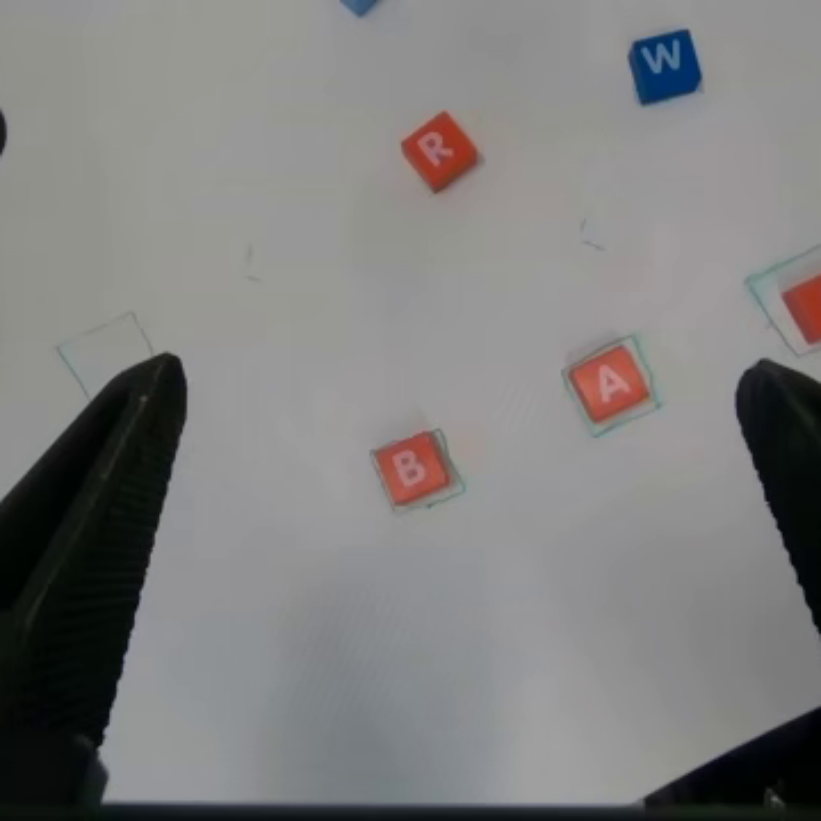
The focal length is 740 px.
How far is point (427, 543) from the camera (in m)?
0.386
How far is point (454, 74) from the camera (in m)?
0.411
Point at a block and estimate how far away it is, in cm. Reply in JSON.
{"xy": [441, 151], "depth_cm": 39.1}
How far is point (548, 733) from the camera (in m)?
0.370
